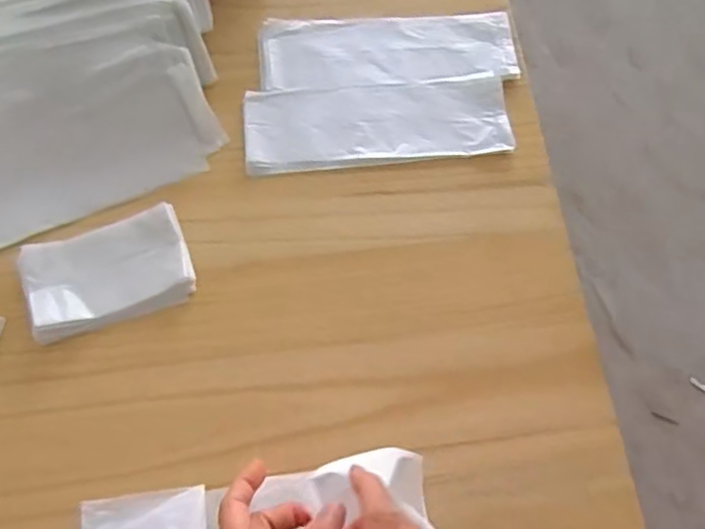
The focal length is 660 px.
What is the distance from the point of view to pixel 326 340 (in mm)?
549

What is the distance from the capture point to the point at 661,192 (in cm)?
110.2

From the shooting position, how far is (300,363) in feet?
1.78

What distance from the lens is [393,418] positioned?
1.711 feet

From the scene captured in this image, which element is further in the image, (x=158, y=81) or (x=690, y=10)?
(x=690, y=10)

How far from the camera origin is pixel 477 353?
52.8cm

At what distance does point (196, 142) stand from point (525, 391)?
350 millimetres

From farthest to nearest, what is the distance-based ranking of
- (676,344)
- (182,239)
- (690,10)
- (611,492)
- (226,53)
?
(690,10), (676,344), (226,53), (182,239), (611,492)

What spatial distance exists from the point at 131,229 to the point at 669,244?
0.89 meters

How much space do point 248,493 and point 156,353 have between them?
154 millimetres

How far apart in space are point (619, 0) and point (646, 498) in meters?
0.93

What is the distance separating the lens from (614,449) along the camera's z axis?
1.629ft

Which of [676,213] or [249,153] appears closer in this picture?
[249,153]

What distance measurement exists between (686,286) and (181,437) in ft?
2.86

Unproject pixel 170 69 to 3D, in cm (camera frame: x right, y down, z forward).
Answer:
(-15.9, -17.1, 56.3)

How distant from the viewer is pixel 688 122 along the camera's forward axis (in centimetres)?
116.4

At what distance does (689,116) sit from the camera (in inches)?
46.12

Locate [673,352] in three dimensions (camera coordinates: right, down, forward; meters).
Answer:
(0.508, 0.138, 1.047)

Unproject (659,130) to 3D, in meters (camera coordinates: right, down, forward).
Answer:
(0.545, -0.240, 1.149)

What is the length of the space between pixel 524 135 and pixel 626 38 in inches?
31.87

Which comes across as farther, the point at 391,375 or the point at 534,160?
the point at 534,160

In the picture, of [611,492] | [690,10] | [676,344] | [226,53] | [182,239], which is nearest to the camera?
[611,492]

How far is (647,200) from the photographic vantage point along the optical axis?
43.68 inches
